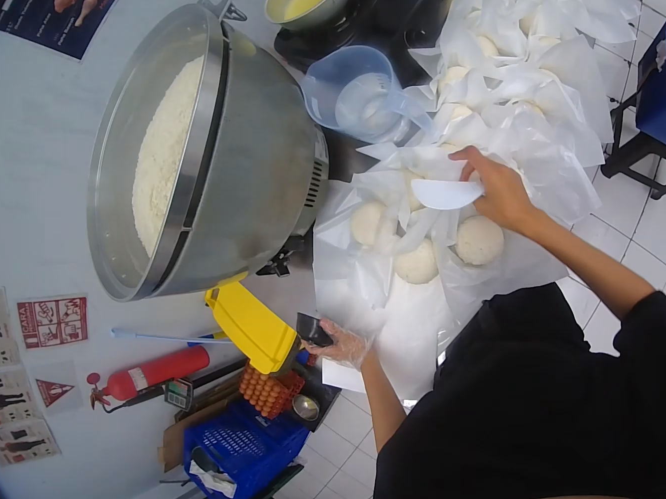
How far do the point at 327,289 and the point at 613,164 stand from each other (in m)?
1.29

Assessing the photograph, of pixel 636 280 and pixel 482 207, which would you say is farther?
pixel 482 207

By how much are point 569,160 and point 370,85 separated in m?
0.38

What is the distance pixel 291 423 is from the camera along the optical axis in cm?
162.6

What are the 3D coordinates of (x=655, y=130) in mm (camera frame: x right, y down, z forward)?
(868, -329, 429)

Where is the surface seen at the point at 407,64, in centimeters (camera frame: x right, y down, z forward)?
(12.5, -34.9, 48.7)

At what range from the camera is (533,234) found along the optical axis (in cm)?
32.8

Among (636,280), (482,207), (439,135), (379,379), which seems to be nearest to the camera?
(636,280)

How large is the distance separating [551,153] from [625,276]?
9.82 inches

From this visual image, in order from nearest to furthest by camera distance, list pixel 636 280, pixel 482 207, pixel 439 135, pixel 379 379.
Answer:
pixel 636 280
pixel 482 207
pixel 439 135
pixel 379 379

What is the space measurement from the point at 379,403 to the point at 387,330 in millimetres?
154

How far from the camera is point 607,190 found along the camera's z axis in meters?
0.93

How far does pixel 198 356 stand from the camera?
133.0 centimetres

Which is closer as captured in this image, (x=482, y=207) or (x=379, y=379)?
(x=482, y=207)

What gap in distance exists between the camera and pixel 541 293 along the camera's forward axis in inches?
15.99

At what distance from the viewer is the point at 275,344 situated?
1.06 meters

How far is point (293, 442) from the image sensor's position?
168.6 centimetres

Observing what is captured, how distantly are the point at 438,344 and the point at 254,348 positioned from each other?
76.9cm

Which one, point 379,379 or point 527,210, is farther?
point 379,379

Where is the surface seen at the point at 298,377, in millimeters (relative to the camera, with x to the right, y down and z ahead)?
(-214, 701, 1590)

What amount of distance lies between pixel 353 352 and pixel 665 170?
151.5cm

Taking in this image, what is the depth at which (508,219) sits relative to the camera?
34.7 cm

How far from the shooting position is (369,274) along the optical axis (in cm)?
55.6
